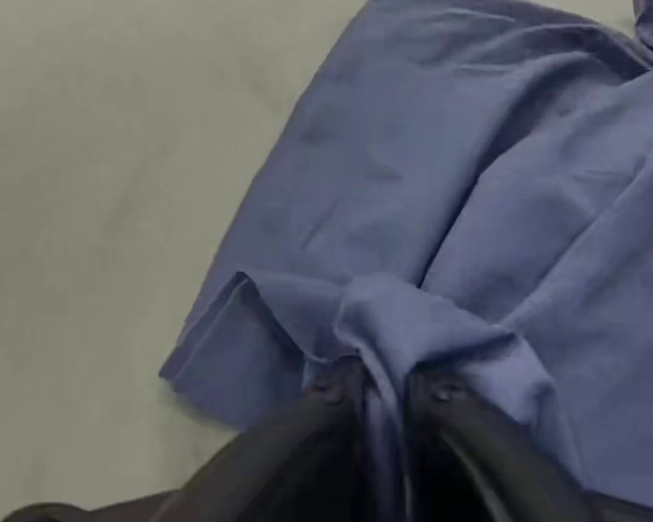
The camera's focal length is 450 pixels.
What's the camera's distance to the spot at (418, 25) (m)?

Around 0.247 m.

Give me the depth of the spot at (364, 135). Give it in m.

Around 0.211 m.

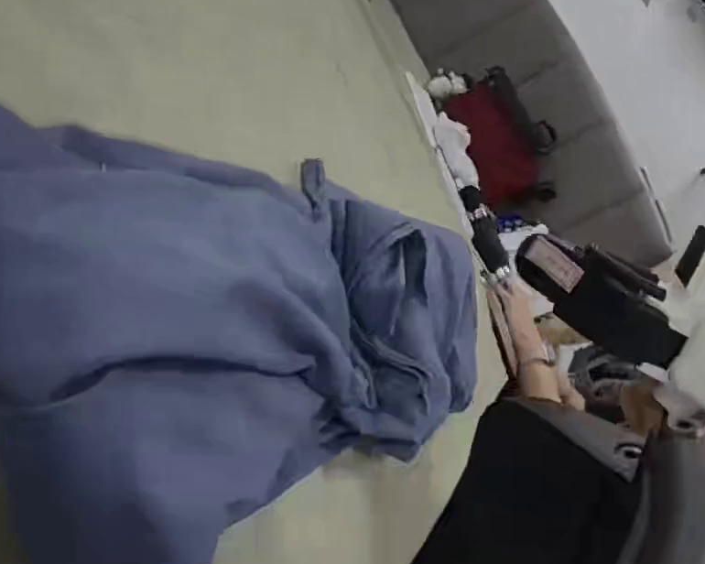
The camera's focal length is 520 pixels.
What's the camera's distance to the spot at (24, 385) (m)?

Around 0.112 m.

Give me the depth of the spot at (69, 152). Give it in m.

Around 0.148 m.

